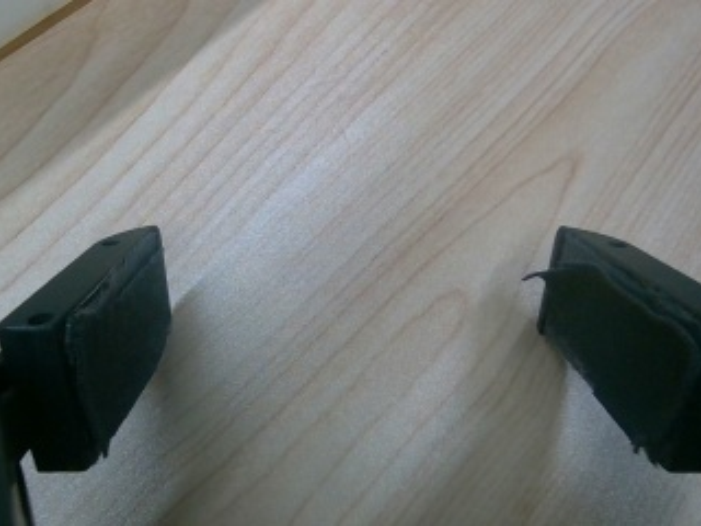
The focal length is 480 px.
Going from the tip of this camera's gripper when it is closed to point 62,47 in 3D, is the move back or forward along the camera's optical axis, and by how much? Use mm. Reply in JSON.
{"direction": "forward", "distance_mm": 18}

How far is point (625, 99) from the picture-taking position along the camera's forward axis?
0.13 metres

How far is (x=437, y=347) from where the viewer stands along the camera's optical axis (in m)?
0.10

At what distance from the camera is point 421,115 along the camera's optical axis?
12.6 centimetres

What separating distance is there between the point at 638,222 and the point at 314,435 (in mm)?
90

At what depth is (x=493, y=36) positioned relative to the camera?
0.461ft

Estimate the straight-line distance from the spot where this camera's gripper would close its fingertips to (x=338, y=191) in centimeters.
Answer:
2.0

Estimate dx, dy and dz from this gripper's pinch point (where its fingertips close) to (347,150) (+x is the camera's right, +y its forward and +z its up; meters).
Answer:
(-0.004, 0.008, 0.030)

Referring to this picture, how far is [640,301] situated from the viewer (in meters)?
0.07

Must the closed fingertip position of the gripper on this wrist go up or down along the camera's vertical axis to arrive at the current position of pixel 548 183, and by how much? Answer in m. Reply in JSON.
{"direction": "up", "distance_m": 0.022}

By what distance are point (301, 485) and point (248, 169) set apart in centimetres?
7.2

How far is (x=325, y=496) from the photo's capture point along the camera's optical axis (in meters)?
0.09

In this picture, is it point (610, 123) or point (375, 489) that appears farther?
point (610, 123)

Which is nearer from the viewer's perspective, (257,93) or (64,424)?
(64,424)

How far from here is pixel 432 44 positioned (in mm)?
137

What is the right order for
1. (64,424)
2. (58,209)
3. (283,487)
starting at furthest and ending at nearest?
(58,209), (283,487), (64,424)

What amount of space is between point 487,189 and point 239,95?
6.9 cm

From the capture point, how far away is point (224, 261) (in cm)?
10.5

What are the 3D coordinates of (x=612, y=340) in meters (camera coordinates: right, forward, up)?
(0.037, 0.070, -0.011)

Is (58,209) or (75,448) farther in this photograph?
(58,209)

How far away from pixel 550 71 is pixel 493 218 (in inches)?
2.07

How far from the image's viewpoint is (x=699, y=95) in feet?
0.44

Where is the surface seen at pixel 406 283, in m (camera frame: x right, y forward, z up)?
(0.012, 0.106, -0.005)

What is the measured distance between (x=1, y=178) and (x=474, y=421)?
12.3 centimetres

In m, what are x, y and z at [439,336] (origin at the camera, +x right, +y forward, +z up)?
(0.018, 0.101, -0.015)

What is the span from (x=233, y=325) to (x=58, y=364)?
4.3cm

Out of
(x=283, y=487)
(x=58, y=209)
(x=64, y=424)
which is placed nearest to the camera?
(x=64, y=424)
